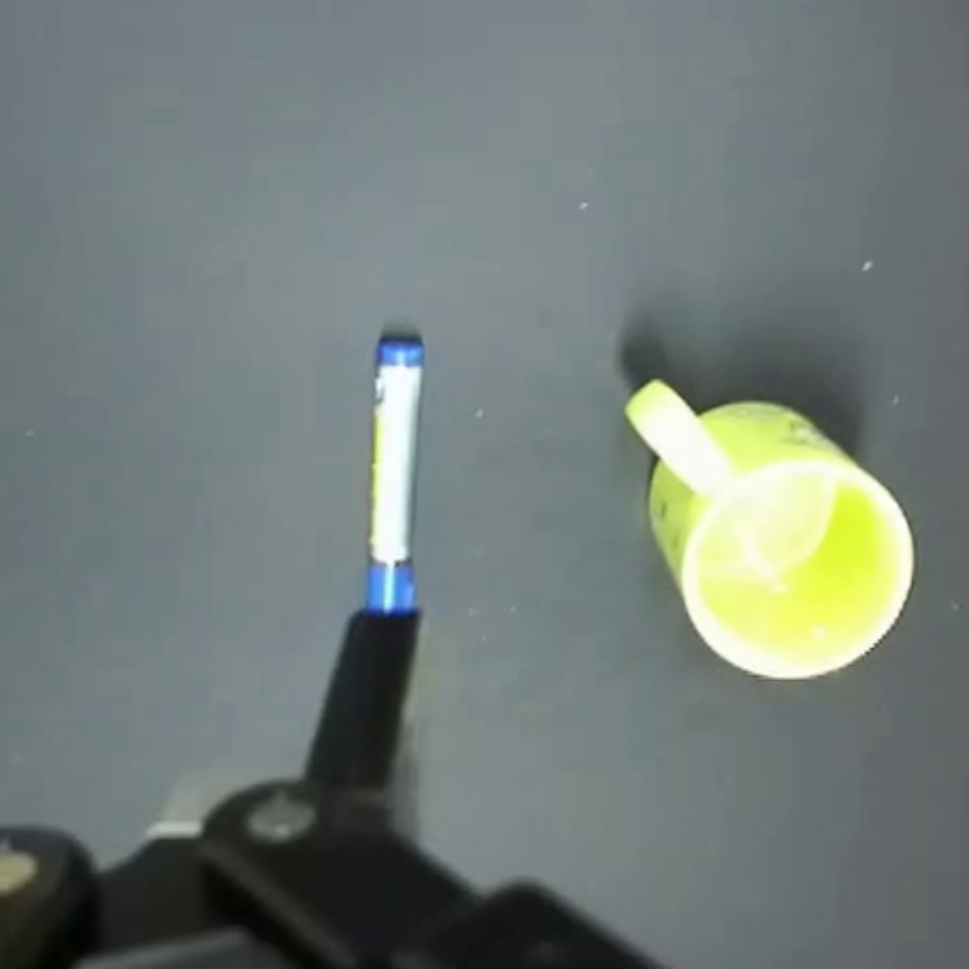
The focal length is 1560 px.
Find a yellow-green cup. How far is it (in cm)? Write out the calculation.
Position in the image: (784, 537)
Endpoints: (729, 405), (838, 667)
Span in pixels = sqrt((838 - 729)^2 + (667 - 405)^2) = 284 px
Actual span: about 11.3 cm
Distance from the camera = focal length * actual span / span in pixels = 1560 * 11.3 / 284 = 62.1 cm
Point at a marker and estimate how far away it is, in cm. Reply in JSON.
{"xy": [397, 356], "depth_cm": 62.5}
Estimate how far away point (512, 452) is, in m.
0.66
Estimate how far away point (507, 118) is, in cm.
61.5
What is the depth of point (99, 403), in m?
0.63
